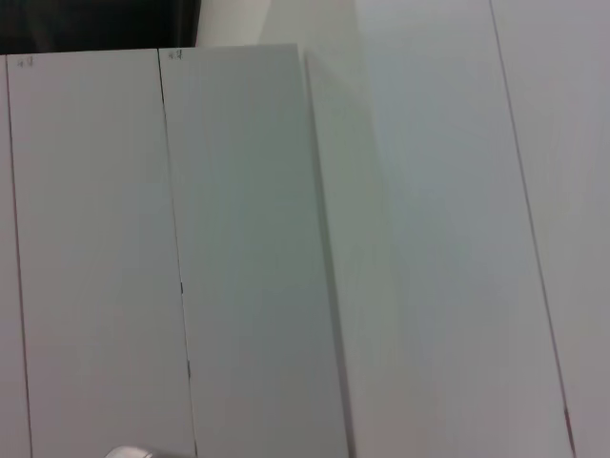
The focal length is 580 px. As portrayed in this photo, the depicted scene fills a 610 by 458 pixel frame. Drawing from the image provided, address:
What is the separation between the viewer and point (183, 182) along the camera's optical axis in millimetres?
1422

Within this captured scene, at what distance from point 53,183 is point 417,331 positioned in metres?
0.95

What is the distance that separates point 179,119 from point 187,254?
335 millimetres

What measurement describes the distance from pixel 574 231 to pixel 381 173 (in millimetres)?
495

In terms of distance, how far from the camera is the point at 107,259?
4.556 feet

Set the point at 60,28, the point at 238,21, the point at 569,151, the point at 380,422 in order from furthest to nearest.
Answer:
the point at 60,28
the point at 238,21
the point at 380,422
the point at 569,151

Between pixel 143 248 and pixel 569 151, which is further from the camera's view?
pixel 143 248

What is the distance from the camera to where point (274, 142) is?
4.760ft

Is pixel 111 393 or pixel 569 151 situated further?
pixel 111 393

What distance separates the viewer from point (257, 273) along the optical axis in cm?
140.9

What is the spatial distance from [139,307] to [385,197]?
68.9 cm

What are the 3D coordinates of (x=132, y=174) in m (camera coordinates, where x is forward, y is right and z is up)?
(1.415, -0.438, 0.139)

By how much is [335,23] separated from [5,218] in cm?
89.0

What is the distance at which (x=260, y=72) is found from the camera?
4.803 ft

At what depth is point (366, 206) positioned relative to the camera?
1135 millimetres

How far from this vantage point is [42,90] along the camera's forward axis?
1.42m

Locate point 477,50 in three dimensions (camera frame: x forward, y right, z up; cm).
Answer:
(71.1, 20.3, 22.1)

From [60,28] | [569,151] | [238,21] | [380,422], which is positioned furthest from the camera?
[60,28]

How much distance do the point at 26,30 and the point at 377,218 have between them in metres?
3.82

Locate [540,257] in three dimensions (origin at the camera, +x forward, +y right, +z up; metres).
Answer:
(0.634, 0.250, -0.028)

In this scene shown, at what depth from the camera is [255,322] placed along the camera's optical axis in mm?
1393

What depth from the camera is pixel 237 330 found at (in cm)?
138.9

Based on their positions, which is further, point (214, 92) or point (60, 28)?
point (60, 28)
